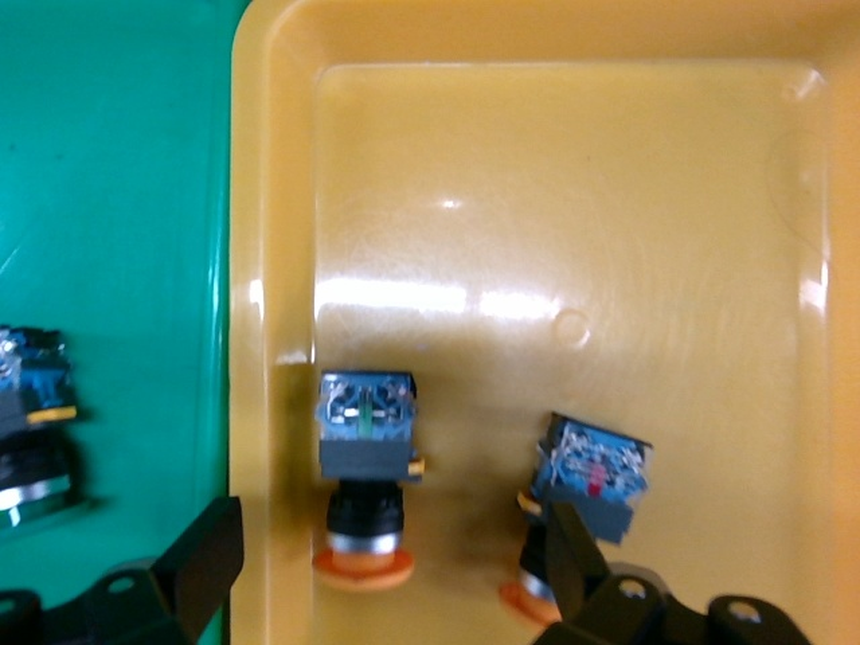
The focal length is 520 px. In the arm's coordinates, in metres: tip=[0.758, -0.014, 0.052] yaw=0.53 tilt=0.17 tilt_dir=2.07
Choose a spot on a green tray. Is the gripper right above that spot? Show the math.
Green tray: at (120, 202)
Going straight down, the gripper lands at: (403, 488)
Offset right in the picture ≈ -0.119 m
Offset up in the picture ≈ 0.115 m
Picture right, in the arm's axes = (cos(yaw), sin(yaw)) = (cos(0.53), sin(0.53)) = (0.863, 0.506)
Picture up, in the arm's axes = (-sin(yaw), cos(yaw)) = (-0.506, 0.863)
Move = offset right × picture right + offset up × picture up = -0.119 × (0.863, 0.506) + 0.115 × (-0.506, 0.863) = (-0.161, 0.039) m
Goal = tip + move = (0.758, -0.014) + (-0.161, 0.039) = (0.597, 0.025) m
Length of the move = √((-0.161)² + 0.039²) = 0.166 m
Lined up (within 0.02 m)? 0.166 ≥ 0.02, so no
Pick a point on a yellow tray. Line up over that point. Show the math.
Yellow tray: at (565, 174)
Going straight down, the gripper lands at: (403, 488)
Offset right in the picture ≈ 0.068 m
Offset up in the picture ≈ 0.125 m
Picture right, in the arm's axes = (cos(yaw), sin(yaw)) = (cos(0.53), sin(0.53)) = (0.863, 0.506)
Picture up, in the arm's axes = (-sin(yaw), cos(yaw)) = (-0.506, 0.863)
Move = offset right × picture right + offset up × picture up = 0.068 × (0.863, 0.506) + 0.125 × (-0.506, 0.863) = (-0.005, 0.142) m
Goal = tip + move = (0.758, -0.014) + (-0.005, 0.142) = (0.753, 0.128) m
Length of the move = √((-0.005)² + 0.142²) = 0.142 m
Lined up before moving (within 0.02 m)? 0.142 ≥ 0.02, so no
